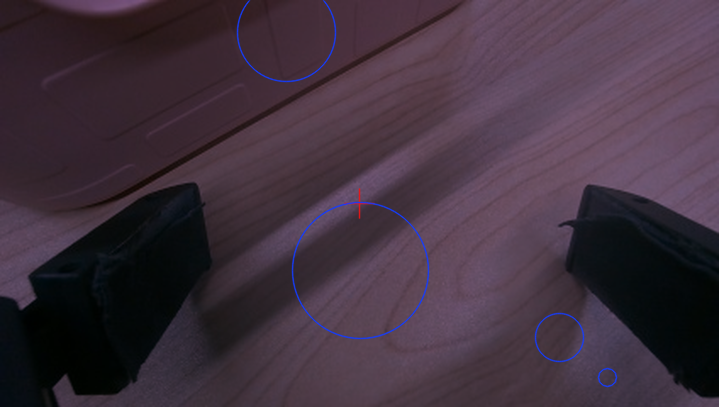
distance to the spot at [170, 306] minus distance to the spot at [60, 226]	-2.8 centimetres
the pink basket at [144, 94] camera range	7.7 centimetres
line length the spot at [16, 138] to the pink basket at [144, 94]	2.3 centimetres
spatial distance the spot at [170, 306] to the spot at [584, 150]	11.4 centimetres
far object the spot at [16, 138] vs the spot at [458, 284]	The spot at [458, 284]
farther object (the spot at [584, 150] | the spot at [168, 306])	The spot at [584, 150]
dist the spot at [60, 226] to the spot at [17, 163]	3.2 centimetres
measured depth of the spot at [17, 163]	7.3 centimetres
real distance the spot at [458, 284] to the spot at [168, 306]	6.5 centimetres
